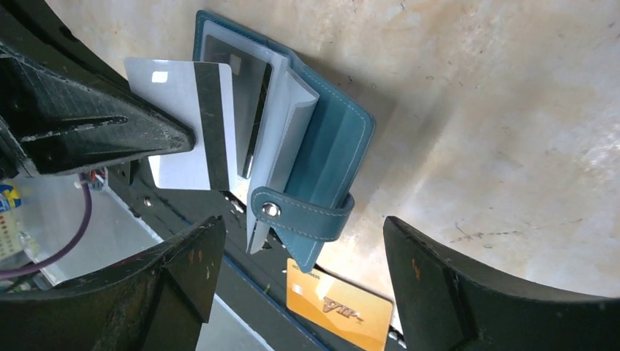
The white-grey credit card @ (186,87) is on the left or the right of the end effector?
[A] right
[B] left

[B] left

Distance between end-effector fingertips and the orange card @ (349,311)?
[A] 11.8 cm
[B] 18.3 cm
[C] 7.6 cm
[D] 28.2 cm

[A] 11.8 cm

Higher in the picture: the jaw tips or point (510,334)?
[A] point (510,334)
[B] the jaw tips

[B] the jaw tips

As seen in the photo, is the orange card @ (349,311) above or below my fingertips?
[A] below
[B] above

[A] below

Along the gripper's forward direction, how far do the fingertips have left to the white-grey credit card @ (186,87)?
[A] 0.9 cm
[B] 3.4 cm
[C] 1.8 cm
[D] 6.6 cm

[D] 6.6 cm

